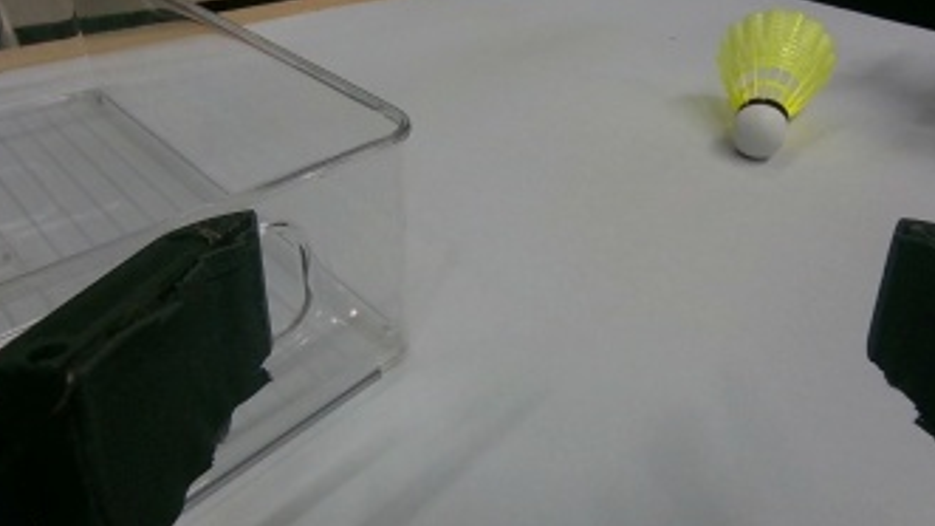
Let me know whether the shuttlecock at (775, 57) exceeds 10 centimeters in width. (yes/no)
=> No
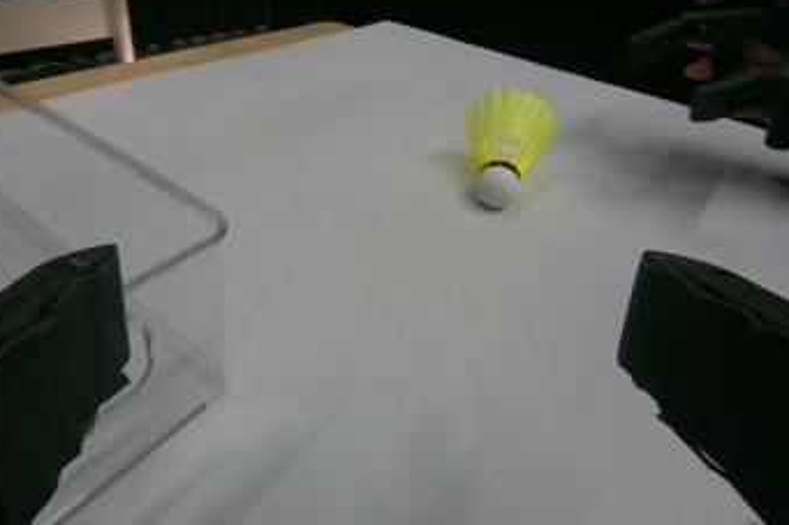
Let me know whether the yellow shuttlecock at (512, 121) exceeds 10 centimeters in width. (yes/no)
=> No
